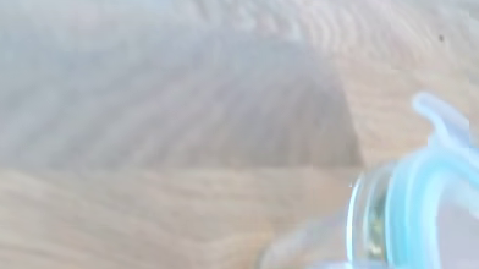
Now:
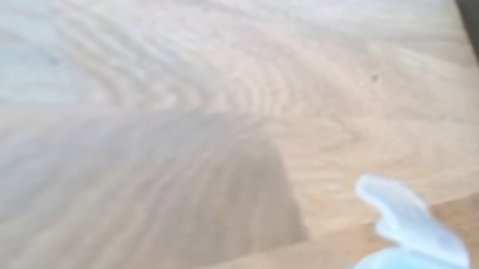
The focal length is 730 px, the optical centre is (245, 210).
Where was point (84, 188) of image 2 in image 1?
[173, 81]
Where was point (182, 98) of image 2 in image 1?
[261, 23]
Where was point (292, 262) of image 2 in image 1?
[346, 183]
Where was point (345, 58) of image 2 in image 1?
[413, 15]
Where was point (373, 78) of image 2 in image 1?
[440, 39]
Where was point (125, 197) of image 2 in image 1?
[205, 95]
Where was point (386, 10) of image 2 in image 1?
out of view
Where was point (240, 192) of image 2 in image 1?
[304, 113]
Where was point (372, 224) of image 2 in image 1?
hidden
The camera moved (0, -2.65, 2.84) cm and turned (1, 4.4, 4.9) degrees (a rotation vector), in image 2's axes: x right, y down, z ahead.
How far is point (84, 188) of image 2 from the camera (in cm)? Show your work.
Same point in image 1: (173, 81)
Lens distortion: small
With the camera's turn undone = (173, 81) rotated by (-1, -4.4, -4.9) degrees = (106, 102)
Parallax in y = 102 - 188 = -86 px
Pixels from centre = 102 - 210 = -108 px
Depth = (focal length · move down - pixels from centre · move ahead) / parallax = (730 · (-2.65) - (-108) · 2.84) / (-86) = (-1934.5 - (-306.72)) / (-86) = -1627.78 / (-86) = 18.9 cm
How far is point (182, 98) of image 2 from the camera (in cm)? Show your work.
Same point in image 1: (261, 23)
Lens distortion: small
With the camera's turn undone = (261, 23) rotated by (-1, -4.4, -4.9) degrees = (190, 38)
Parallax in y = 38 - 98 = -60 px
Pixels from centre = 38 - 210 = -172 px
Depth = (focal length · move down - pixels from centre · move ahead) / parallax = (730 · (-2.65) - (-172) · 2.84) / (-60) = (-1934.5 - (-488.48)) / (-60) = -1446.02 / (-60) = 24.1 cm
